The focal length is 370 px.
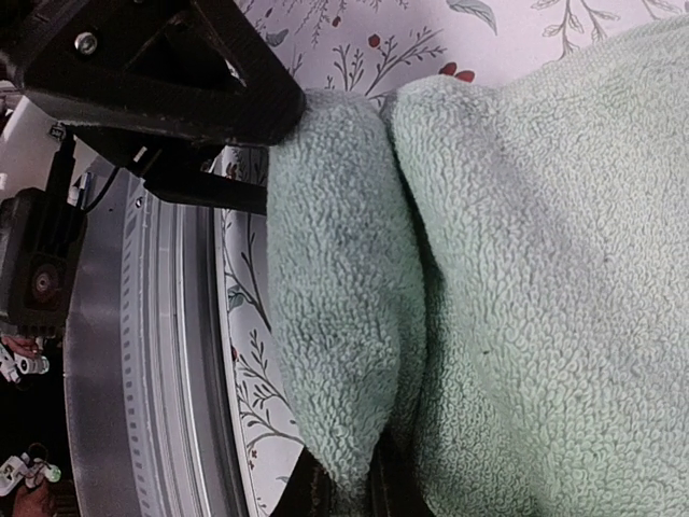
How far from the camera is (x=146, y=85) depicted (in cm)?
7.2

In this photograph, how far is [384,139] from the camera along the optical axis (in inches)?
3.55

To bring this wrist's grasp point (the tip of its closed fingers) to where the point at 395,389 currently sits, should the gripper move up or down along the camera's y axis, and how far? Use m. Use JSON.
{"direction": "up", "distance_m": 0.022}

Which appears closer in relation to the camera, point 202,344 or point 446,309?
point 446,309

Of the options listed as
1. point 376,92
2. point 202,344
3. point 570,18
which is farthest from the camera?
point 202,344

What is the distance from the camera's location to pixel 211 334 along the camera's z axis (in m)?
0.186

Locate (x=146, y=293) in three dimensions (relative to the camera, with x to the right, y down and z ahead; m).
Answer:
(-0.147, 0.028, 0.242)

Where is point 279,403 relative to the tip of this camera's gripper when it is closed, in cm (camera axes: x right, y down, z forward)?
(-2.8, 0.7, 4.5)

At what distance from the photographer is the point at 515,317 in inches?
2.67

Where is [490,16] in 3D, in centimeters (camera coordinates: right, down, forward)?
(5.2, -8.6, 10.6)

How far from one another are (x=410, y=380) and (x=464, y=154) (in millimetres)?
56

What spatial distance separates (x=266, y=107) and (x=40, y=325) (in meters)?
0.117

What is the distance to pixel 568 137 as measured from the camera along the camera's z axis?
0.078 meters

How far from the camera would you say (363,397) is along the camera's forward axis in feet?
0.242

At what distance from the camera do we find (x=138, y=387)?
0.235 metres

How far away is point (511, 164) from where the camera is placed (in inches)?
3.19

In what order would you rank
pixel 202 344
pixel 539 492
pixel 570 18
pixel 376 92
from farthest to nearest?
pixel 202 344 → pixel 376 92 → pixel 570 18 → pixel 539 492

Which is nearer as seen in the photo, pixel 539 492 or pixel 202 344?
pixel 539 492

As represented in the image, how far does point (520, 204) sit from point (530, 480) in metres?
0.064

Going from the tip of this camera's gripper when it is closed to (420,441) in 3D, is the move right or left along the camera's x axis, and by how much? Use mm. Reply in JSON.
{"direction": "right", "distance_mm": 18}

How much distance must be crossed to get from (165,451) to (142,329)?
3.57 inches

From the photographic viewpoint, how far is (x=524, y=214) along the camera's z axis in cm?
7.3

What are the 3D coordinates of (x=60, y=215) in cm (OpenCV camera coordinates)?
(-11.0, -1.6, 11.2)

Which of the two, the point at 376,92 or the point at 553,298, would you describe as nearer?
the point at 553,298

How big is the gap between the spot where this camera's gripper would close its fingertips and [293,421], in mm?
46

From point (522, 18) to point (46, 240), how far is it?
0.616 ft
